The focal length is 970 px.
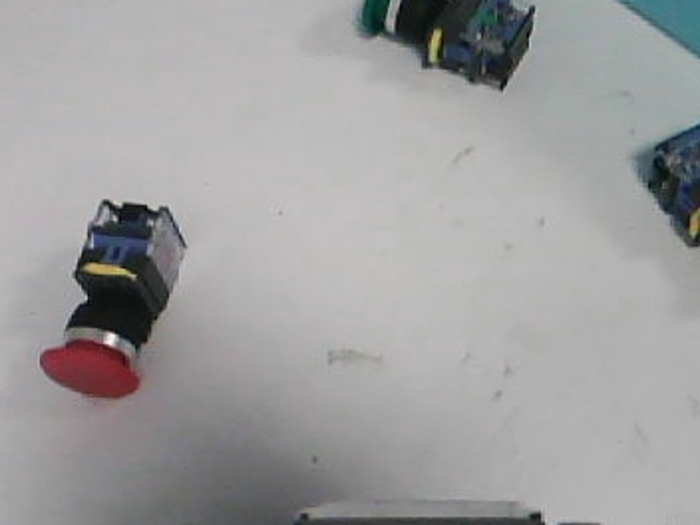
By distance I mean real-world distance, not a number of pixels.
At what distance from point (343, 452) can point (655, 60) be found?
0.24 m

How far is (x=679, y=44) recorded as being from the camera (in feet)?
1.53

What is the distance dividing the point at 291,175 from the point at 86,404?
0.444 feet

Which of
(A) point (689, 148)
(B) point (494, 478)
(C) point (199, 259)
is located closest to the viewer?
(B) point (494, 478)

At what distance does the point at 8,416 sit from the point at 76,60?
0.615 feet

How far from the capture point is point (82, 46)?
507 mm

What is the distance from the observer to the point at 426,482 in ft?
1.24

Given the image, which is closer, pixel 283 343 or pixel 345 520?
pixel 345 520

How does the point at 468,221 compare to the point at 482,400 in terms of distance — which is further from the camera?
the point at 468,221

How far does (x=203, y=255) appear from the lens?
0.44 m

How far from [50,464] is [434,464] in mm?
152

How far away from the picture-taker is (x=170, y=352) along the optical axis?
1.368 feet

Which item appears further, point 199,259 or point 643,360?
point 199,259

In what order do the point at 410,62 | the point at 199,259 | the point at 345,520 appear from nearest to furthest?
the point at 345,520, the point at 199,259, the point at 410,62

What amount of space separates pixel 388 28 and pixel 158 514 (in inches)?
9.78

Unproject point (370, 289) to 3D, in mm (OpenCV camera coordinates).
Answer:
(9, 12, 422)

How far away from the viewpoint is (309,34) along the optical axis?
1.628 feet

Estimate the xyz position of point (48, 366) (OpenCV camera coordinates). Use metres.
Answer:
(-0.114, 0.040, 0.383)

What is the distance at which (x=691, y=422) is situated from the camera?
375 mm

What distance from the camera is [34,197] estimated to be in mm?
463

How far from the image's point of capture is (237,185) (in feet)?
1.50

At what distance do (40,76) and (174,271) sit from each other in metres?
0.14

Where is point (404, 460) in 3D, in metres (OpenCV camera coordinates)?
(0.022, 0.078, 0.383)
